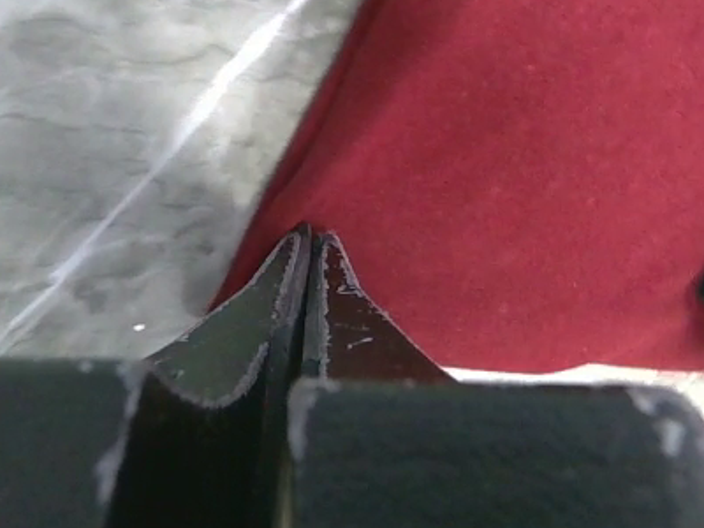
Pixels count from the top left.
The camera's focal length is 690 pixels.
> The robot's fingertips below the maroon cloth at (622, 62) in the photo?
Yes.
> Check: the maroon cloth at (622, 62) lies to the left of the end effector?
No.
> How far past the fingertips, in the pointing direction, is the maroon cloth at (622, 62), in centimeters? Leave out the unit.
5.6
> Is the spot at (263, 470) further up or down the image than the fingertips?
Down.
